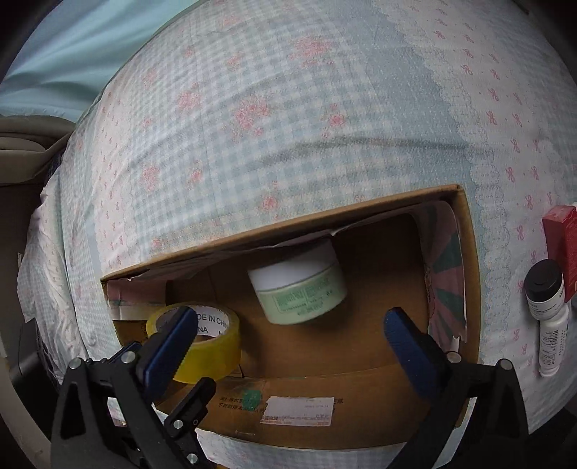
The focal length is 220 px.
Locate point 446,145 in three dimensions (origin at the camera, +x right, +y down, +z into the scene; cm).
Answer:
(14.4, -9.3, 14.7)

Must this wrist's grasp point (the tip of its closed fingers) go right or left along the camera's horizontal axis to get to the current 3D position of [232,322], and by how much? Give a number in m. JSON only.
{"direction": "left", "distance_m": 0.055}

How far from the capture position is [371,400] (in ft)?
0.47

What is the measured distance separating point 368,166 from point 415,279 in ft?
0.35

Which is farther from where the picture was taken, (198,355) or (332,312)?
(332,312)

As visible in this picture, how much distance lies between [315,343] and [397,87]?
269 mm

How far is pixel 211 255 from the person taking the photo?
141 mm

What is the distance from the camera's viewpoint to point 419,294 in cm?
17.2

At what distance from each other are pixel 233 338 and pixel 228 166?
0.17m

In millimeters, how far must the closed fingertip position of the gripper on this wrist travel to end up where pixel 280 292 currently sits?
20

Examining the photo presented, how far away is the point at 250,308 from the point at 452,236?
196 mm

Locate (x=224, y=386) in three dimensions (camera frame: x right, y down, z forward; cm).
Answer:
(-7.8, 16.6, 21.9)

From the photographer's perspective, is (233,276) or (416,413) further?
(233,276)

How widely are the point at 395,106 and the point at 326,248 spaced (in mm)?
150

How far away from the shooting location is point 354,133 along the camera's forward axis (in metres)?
0.17

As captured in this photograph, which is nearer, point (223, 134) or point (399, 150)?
point (399, 150)

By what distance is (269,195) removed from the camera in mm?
206

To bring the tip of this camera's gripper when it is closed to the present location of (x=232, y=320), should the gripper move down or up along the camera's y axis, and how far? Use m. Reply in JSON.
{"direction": "down", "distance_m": 0.034}

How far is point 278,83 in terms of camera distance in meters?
0.19

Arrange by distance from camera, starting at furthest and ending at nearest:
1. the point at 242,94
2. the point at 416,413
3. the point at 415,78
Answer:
the point at 242,94 > the point at 415,78 > the point at 416,413

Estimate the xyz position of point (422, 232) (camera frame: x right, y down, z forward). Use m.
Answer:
(0.104, -0.012, 0.150)

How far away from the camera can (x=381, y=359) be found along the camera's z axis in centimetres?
18.9

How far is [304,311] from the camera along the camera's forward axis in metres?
0.14

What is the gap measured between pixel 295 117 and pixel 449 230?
16.8 cm

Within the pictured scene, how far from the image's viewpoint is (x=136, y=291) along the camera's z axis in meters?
0.21

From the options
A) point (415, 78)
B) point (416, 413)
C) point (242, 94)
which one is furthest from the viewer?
point (242, 94)

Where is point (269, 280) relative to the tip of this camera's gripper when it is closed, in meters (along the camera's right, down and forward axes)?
(-0.014, -0.014, 0.021)
